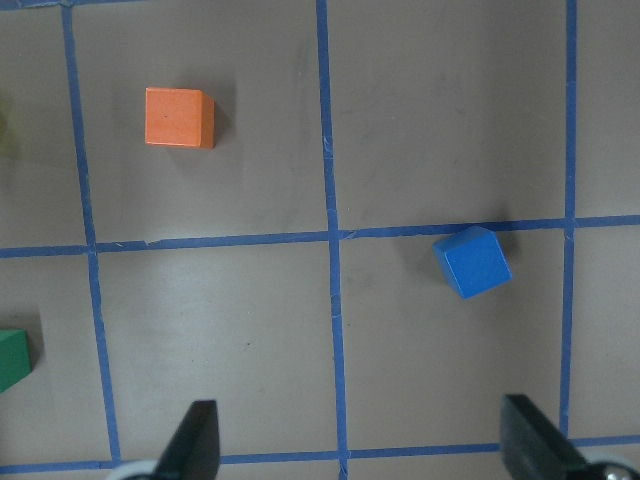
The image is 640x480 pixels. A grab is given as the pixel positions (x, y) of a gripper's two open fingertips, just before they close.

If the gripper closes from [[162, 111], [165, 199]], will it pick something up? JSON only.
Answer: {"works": false, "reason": "finger_hits_object"}

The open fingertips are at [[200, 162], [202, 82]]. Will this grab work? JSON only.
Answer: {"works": true}

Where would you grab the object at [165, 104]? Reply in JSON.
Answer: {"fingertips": [[139, 107], [228, 143]]}

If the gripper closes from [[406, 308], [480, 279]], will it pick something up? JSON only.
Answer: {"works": false, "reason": "finger_hits_object"}

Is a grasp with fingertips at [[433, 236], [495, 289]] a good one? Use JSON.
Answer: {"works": true}

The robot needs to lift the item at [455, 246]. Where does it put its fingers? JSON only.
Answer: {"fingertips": [[434, 275], [502, 244]]}

